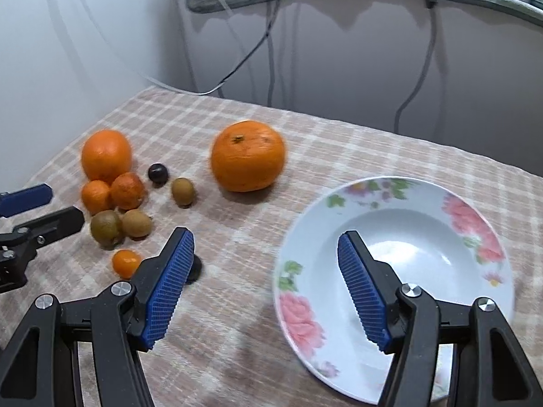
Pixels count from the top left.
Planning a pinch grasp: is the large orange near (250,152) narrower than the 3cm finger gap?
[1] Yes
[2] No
[2] No
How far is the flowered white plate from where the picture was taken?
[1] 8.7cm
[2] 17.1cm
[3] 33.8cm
[2] 17.1cm
